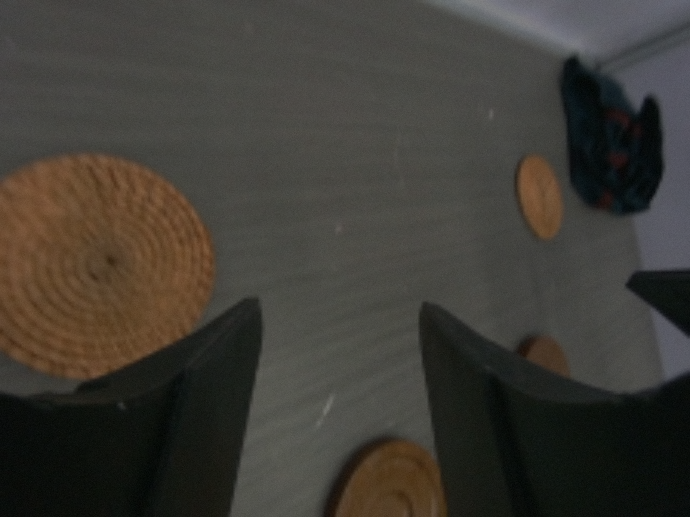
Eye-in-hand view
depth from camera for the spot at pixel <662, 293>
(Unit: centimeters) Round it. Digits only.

38

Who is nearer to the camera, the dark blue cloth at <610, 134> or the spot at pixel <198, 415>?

spot at pixel <198, 415>

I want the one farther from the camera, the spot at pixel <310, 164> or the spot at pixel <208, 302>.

spot at pixel <310, 164>

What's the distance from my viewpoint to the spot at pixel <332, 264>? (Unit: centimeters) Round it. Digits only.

30

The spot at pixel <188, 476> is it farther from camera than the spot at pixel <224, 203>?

No.

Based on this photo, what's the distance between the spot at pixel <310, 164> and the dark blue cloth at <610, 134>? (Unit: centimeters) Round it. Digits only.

48

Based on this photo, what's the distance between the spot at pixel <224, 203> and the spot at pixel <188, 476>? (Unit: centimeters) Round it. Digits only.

19

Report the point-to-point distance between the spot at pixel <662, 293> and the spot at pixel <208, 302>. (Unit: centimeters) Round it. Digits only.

39

